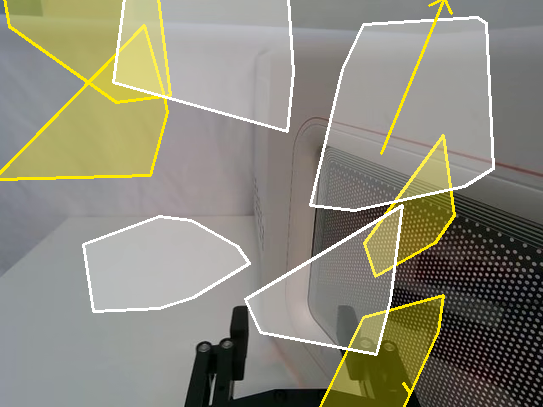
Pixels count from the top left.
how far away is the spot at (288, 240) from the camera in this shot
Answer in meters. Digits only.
0.258
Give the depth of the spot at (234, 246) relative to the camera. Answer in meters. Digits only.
0.478
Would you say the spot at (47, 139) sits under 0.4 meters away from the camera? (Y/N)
N
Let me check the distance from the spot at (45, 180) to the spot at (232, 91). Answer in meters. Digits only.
0.324
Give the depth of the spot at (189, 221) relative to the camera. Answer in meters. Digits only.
0.547
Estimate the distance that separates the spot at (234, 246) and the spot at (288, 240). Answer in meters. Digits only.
0.233
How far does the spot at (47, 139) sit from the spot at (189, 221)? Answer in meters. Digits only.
0.242
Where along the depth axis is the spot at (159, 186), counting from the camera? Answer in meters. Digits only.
0.545
